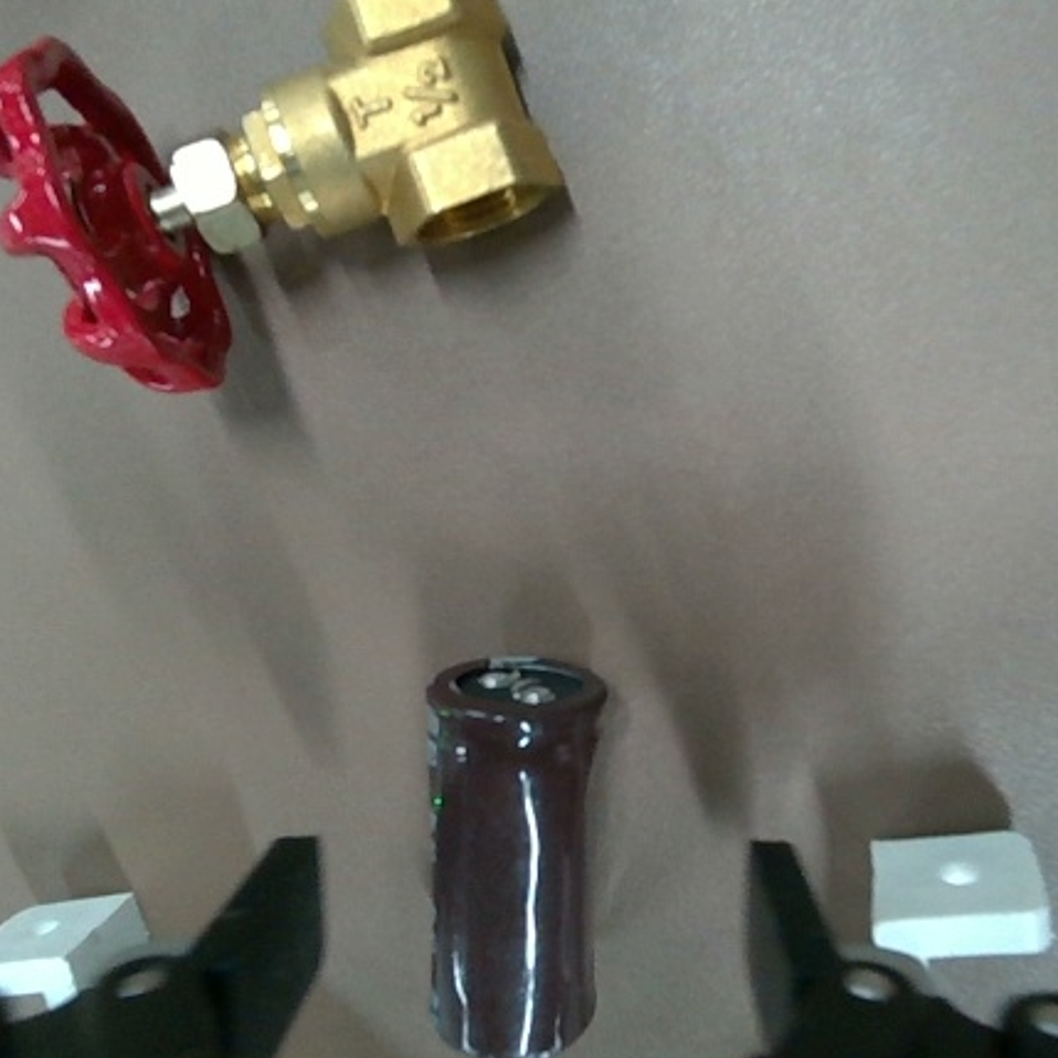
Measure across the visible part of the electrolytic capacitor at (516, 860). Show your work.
Physical span ≈ 2.4 cm
Endpoints: (435, 860), (583, 860)
Apparent span = 583 - 435 = 148 px
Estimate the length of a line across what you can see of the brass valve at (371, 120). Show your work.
Physical span ≈ 5.7 cm
Endpoints: (151, 199), (511, 71)
Apparent span = √((511 - 151)² + (199 - 71)²) = 382 px
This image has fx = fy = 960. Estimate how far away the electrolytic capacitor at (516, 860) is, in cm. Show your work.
Depth = focal length × physical span / apparent span = 960 × 2.4 / 148 = 15.6 cm
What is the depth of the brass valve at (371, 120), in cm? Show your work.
Depth = focal length × physical span / apparent span = 960 × 5.7 / 382 = 14.3 cm
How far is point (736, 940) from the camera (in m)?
0.177
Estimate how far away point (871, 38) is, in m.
0.142
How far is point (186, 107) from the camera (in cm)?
16.6
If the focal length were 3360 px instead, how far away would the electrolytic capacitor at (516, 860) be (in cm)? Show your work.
Depth = focal length × physical span / apparent span = 3360 × 2.4 / 148 = 54.5 cm
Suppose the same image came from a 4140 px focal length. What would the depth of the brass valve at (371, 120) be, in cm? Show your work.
Depth = focal length × physical span / apparent span = 4140 × 5.7 / 382 = 61.8 cm
